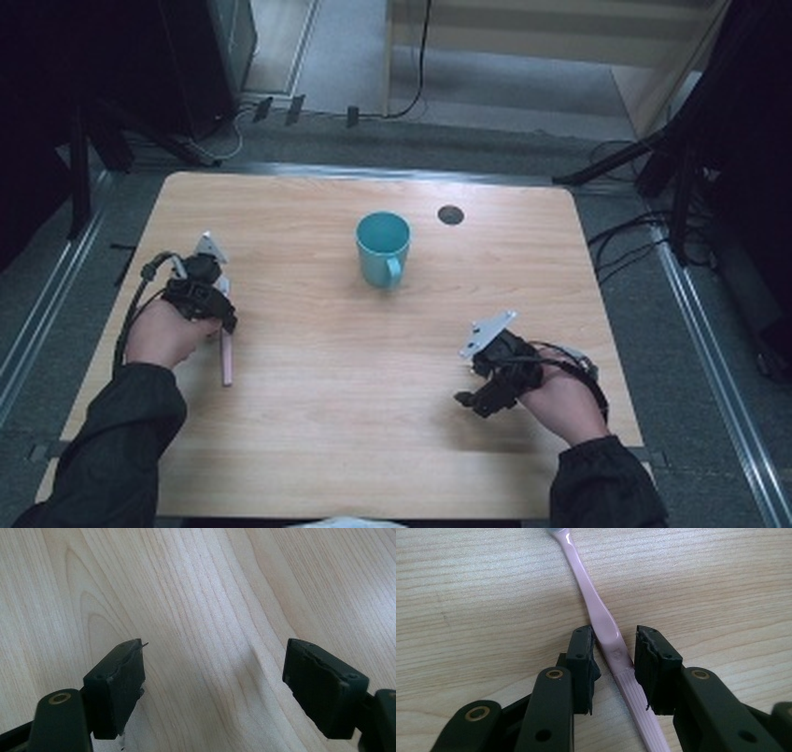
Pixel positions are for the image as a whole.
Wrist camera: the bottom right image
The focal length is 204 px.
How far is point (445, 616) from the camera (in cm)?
9.7
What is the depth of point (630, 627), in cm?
10.9
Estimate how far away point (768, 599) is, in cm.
11.5
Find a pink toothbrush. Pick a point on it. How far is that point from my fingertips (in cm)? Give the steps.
Where the fingertips would meet: at (611, 653), depth ~ 11.4 cm
Pink toothbrush: at (605, 623), depth ~ 9.0 cm
Forward = object depth - fingertip depth = 9.0 - 11.4 = -2.4 cm
Right of the fingertips ~ -0.5 cm
Down from the fingertips ~ -1.5 cm
Distance = sqrt(forward**2 + right**2 + down**2) = sqrt((-2.4)**2 + (-0.5)**2 + (-1.5)**2) = 2.9 cm
